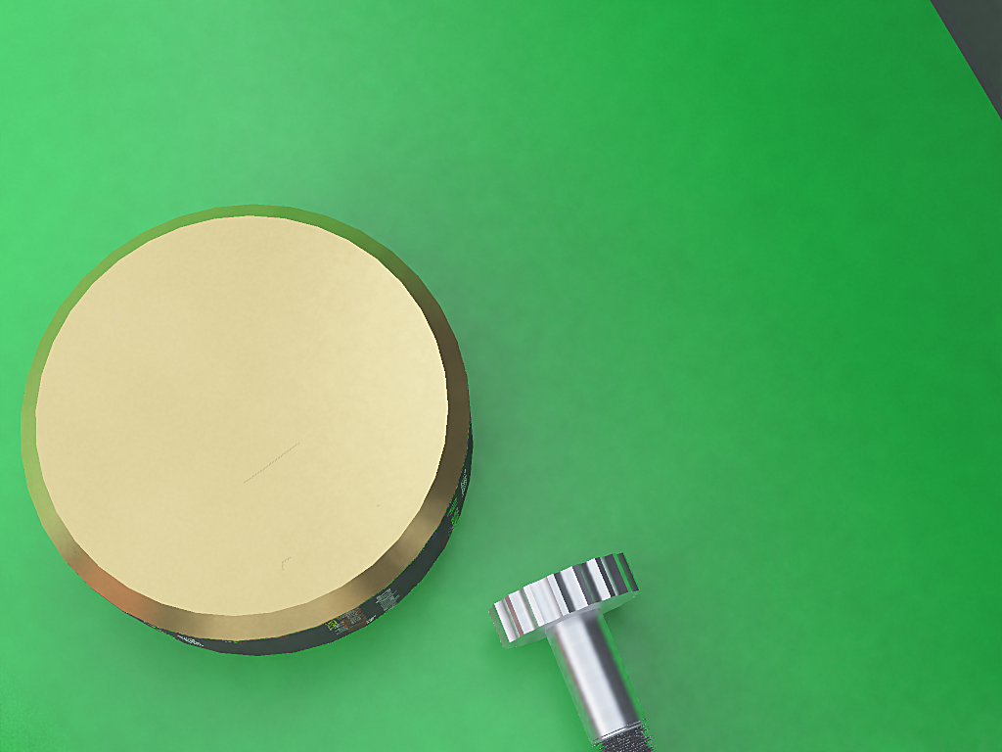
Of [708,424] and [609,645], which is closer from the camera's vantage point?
[609,645]

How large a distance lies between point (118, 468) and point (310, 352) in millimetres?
41

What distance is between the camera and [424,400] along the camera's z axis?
0.303 m

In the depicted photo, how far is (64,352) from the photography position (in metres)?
0.306

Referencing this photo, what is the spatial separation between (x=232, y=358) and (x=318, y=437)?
0.89 inches

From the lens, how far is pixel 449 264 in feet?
1.140

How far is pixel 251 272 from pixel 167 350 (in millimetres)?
22

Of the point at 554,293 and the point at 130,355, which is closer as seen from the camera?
the point at 130,355

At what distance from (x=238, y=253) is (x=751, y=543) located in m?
0.119

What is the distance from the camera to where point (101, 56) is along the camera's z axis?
0.361 metres

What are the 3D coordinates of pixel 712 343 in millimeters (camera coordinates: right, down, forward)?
(45, -7, 343)

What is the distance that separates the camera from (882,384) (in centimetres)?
34.0

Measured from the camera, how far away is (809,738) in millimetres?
321

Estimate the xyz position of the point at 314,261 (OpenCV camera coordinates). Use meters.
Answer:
(-0.036, -0.022, 0.311)

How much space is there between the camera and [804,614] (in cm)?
32.7

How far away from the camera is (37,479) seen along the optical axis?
30.1 cm

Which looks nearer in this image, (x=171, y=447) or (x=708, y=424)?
(x=171, y=447)
